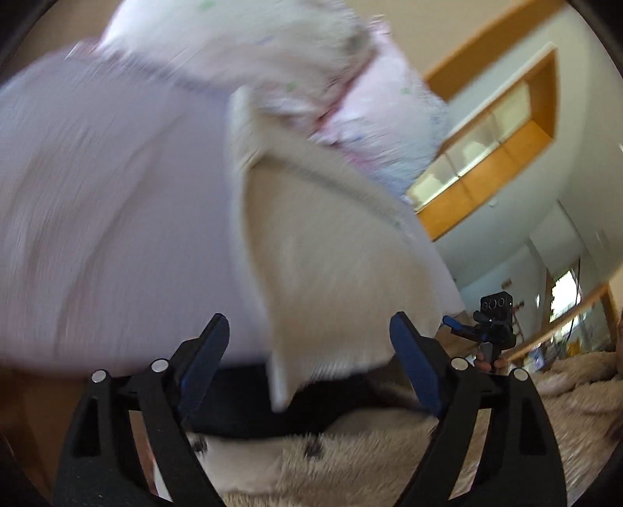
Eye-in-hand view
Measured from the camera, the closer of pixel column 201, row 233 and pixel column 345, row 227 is pixel column 201, row 233.
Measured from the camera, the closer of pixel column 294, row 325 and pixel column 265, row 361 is pixel column 265, row 361.
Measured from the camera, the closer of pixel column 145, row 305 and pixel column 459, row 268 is pixel column 145, row 305.
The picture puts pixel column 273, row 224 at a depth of 24 centimeters.
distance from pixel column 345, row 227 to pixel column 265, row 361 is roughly 23 centimeters
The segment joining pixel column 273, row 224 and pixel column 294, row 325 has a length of 11 centimeters.
